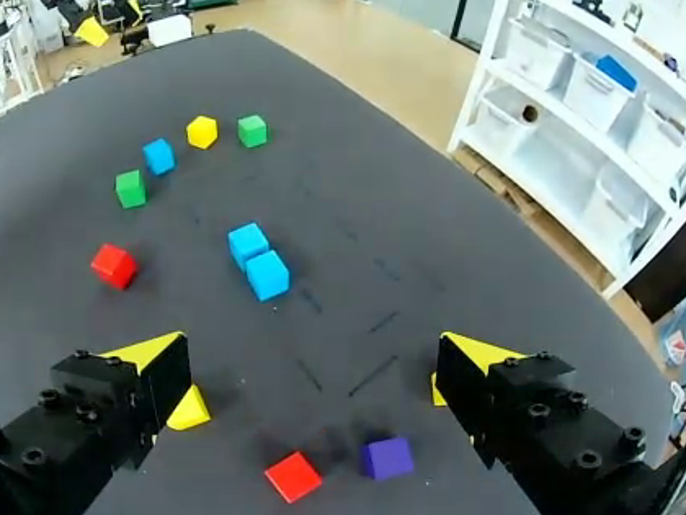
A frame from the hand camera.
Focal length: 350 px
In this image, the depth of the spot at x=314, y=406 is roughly 27 centimeters.
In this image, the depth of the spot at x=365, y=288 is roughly 34 centimeters.
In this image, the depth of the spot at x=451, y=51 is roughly 262 centimeters.
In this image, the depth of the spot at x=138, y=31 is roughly 192 centimeters.
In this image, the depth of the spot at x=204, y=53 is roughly 60 centimeters.
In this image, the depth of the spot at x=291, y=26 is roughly 246 centimeters.
